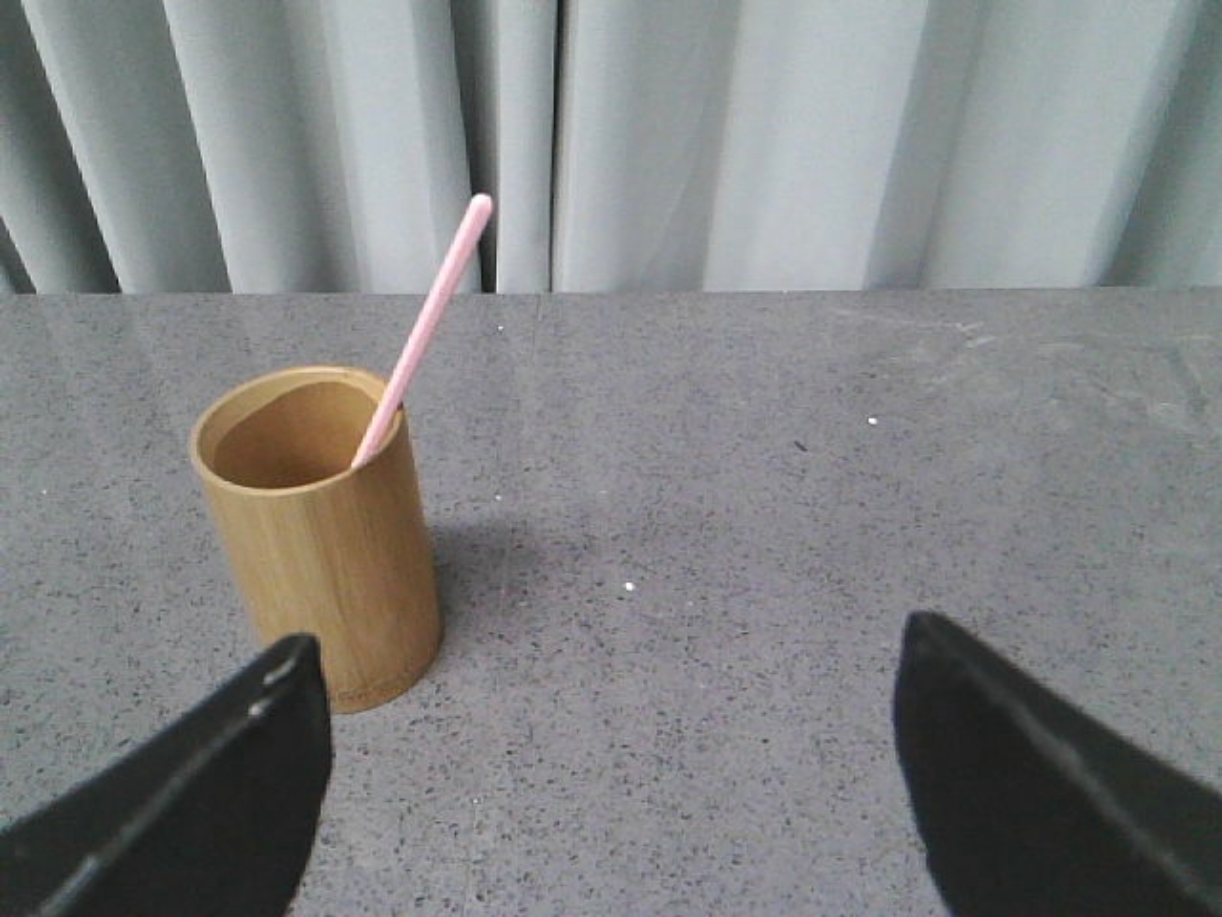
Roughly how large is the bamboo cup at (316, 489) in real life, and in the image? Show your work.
Actual span ≈ 14.8 cm
Edges: (275, 374), (391, 697)
Span in the image = √((391 − 275)² + (697 − 374)²) = 343 px
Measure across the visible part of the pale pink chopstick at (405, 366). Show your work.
Actual span ≈ 11.0 cm
Edges: (358, 465), (486, 196)
Span in the image = √((486 − 358)² + (465 − 196)²) = 298 px
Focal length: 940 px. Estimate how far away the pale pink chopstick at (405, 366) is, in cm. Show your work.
Depth = focal length × actual span ÷ span in the image = 940 × 11.0 ÷ 298 = 34.7 cm
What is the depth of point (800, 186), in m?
0.68
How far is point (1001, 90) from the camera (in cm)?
65.4
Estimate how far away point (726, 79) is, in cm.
65.9
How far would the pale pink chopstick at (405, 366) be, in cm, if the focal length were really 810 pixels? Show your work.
Depth = focal length × actual span ÷ span in the image = 810 × 11.0 ÷ 298 = 29.9 cm
